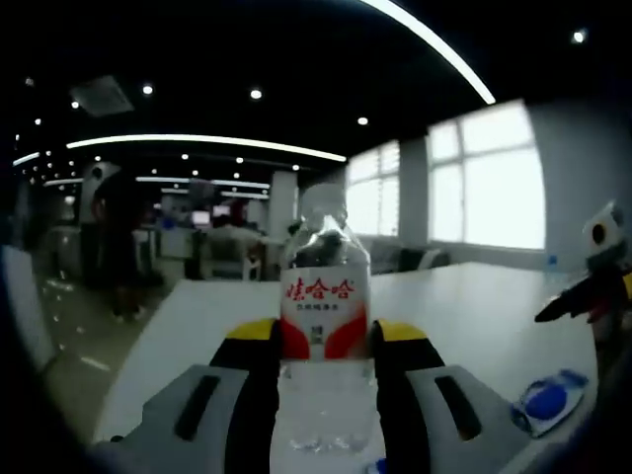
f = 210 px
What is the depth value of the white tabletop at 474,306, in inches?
I'd estimate 23.8 inches.

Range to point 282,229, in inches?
216.3 inches or so.

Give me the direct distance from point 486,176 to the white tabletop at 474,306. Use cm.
My estimate is 214.8 centimeters.

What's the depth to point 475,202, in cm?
It's about 210.2 centimeters away.

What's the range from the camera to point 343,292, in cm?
The depth is 9.5 centimeters.

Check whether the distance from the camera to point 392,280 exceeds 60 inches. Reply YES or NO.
NO.

